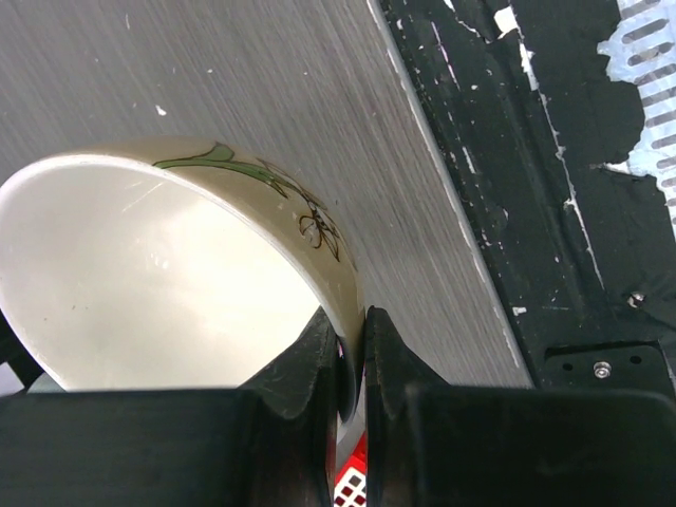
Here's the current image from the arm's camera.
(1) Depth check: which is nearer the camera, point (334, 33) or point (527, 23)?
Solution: point (527, 23)
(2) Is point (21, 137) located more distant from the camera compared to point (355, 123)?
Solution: yes
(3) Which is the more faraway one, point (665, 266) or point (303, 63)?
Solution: point (303, 63)
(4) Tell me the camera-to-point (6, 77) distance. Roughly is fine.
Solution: roughly 17 inches
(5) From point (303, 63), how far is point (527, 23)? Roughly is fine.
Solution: roughly 5 inches
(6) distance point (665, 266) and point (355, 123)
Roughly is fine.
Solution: roughly 8 inches
